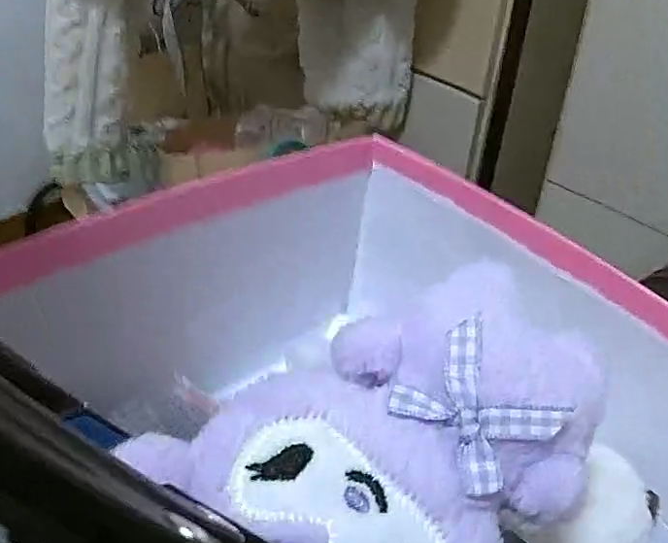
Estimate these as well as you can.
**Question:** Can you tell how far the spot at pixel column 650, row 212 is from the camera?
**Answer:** 0.89 m.

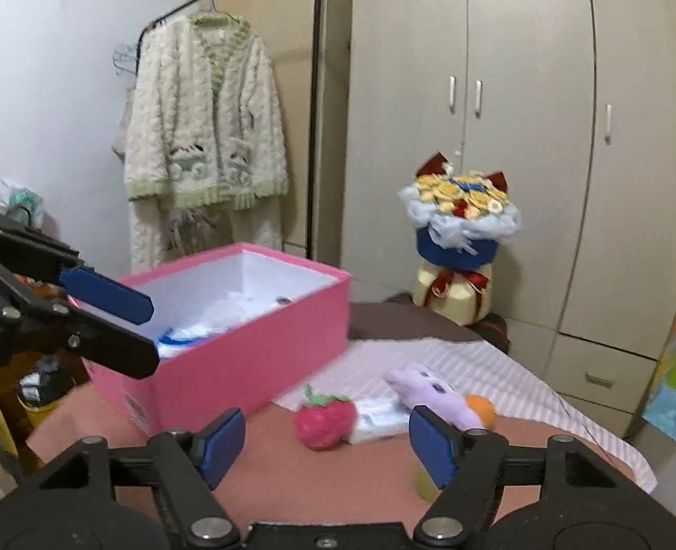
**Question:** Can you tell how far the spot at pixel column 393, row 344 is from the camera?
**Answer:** 0.54 m.

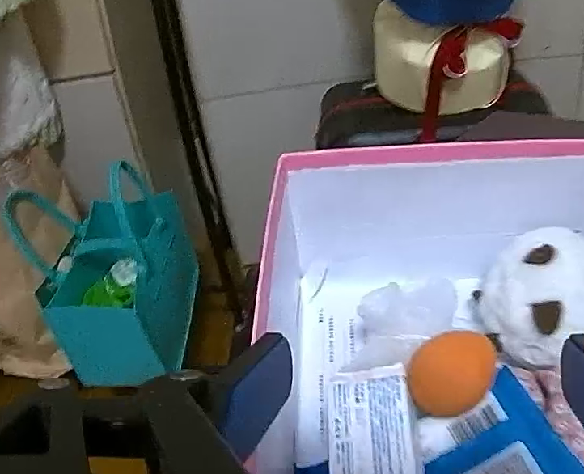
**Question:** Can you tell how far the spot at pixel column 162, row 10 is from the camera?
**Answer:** 0.71 m.

